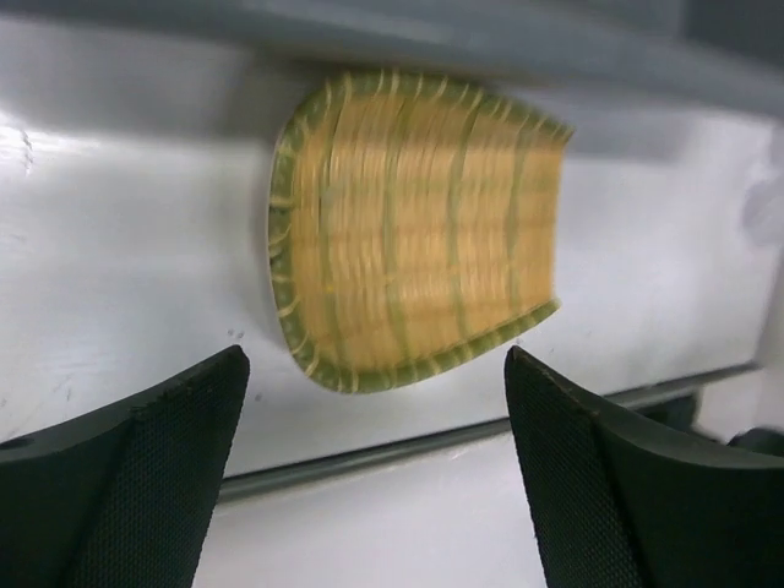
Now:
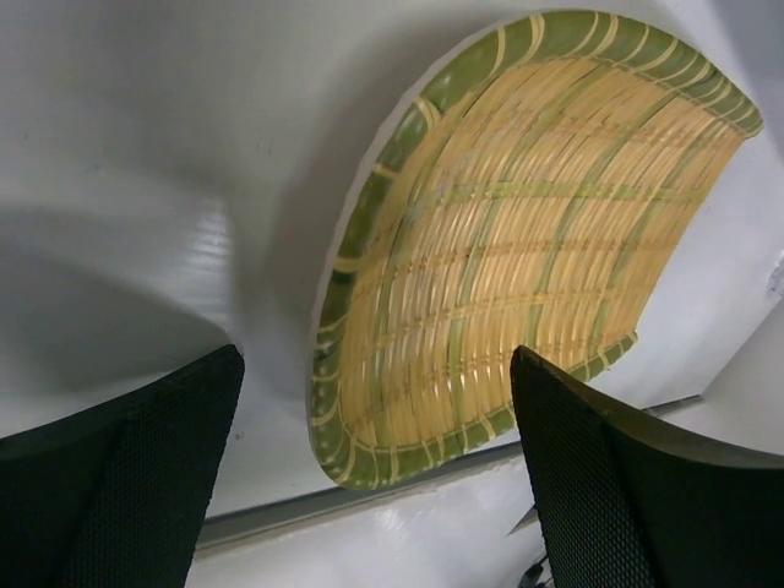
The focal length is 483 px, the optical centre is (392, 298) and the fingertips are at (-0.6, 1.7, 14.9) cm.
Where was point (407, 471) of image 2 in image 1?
[366, 386]
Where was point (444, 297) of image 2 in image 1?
[373, 264]
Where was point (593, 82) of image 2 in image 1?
[411, 111]
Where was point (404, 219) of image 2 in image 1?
[322, 198]
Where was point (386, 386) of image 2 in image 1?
[341, 324]
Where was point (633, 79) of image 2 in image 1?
[437, 106]
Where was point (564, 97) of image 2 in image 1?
[399, 122]
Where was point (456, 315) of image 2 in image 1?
[388, 280]
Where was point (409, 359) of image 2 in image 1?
[357, 308]
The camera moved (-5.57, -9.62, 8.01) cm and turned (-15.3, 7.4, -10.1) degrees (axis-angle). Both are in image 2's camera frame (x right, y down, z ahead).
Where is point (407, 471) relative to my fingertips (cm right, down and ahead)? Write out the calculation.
Same point in image 1: (366, 386)
Lens distortion: small
Corrected for the turn = (366, 386) rotated by (15.3, -7.4, 10.1) degrees = (299, 245)
Parallax in y = 245 - 471 = -226 px
Pixels from centre = 245 - 298 = -53 px
Depth = (focal length · move down - pixels from centre · move ahead) / parallax = (483 · (-9.62) - (-53) · 8.01) / (-226) = (-4646.46 - (-424.53)) / (-226) = -4221.93 / (-226) = 18.7 cm
Right of the camera = (x - centre x) · depth / focal length = (407 - 392) · 18.7 / 483 = 0.6 cm
Down from the camera = (y - centre y) · depth / focal length = (471 - 298) · 18.7 / 483 = 6.7 cm
Offset = (right, down, depth) - fingertips = (0.6, 6.7, 18.7) - (-0.6, 1.7, 14.9) = (1.2, 5.0, 3.8) cm
Would closing now pinch that exact spot? no
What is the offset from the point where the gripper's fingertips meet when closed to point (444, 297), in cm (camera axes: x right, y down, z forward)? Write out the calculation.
Same point in image 1: (373, 264)
Lens distortion: small
Corrected for the turn = (373, 264) rotated by (15.3, -7.4, 10.1) degrees = (326, 119)
Parallax in y = 119 - 297 = -178 px
Pixels from centre = 119 - 298 = -179 px
Depth = (focal length · move down - pixels from centre · move ahead) / parallax = (483 · (-9.62) - (-179) · 8.01) / (-178) = (-4646.46 - (-1433.79)) / (-178) = -3212.67 / (-178) = 18.0 cm
Right of the camera = (x - centre x) · depth / focal length = (444 - 392) · 18.0 / 483 = 1.9 cm
Down from the camera = (y - centre y) · depth / focal length = (297 - 298) · 18.0 / 483 = 0.0 cm
Offset = (right, down, depth) - fingertips = (1.9, 0.0, 18.0) - (-0.6, 1.7, 14.9) = (2.5, -1.7, 3.1) cm
Would closing now pinch that exact spot? no
